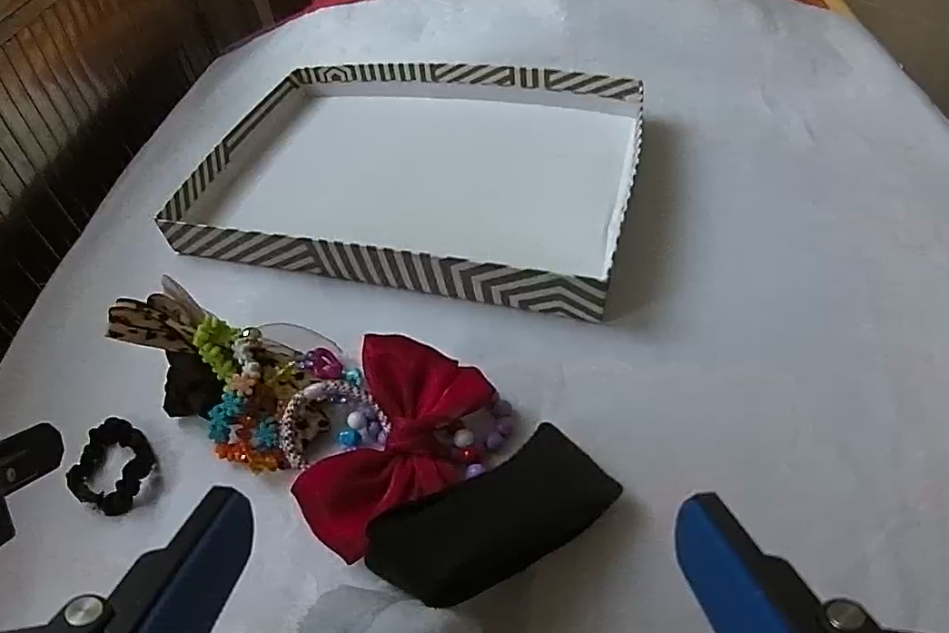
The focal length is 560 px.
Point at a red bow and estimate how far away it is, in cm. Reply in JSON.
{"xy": [415, 385], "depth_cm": 26.5}
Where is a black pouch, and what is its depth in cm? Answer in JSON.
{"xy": [449, 545], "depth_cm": 19.2}
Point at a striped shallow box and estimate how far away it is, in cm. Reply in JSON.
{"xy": [460, 279], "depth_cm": 31.3}
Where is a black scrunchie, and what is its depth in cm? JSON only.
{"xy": [117, 430], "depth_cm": 29.7}
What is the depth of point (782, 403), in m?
0.26
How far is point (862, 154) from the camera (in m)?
0.37
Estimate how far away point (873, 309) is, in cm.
28.7
